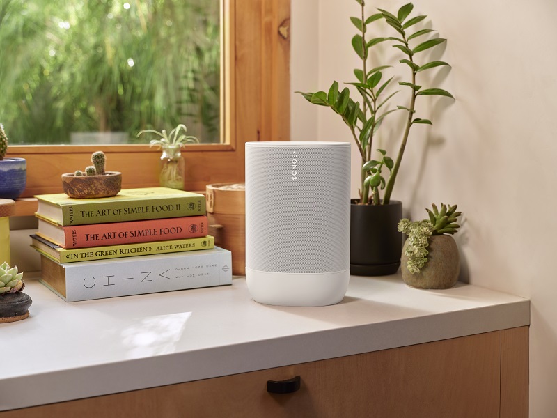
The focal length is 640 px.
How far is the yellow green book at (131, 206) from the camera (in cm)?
112.9
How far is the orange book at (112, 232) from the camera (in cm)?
111.8
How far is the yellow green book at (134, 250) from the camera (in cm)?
111.3
